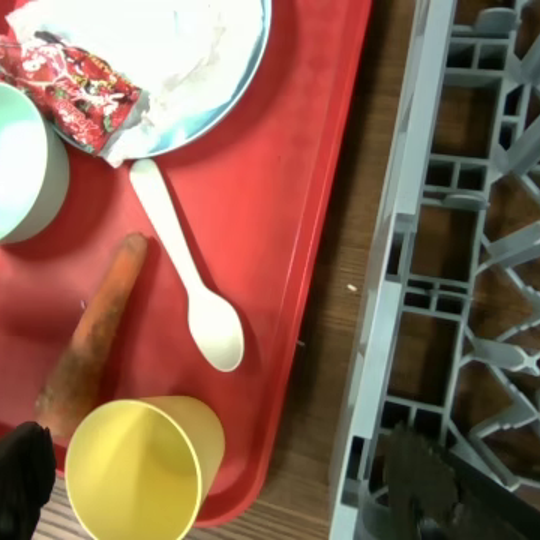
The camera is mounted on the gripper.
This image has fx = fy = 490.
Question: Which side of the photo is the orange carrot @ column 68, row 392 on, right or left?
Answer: left

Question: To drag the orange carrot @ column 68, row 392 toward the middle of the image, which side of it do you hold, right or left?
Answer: right

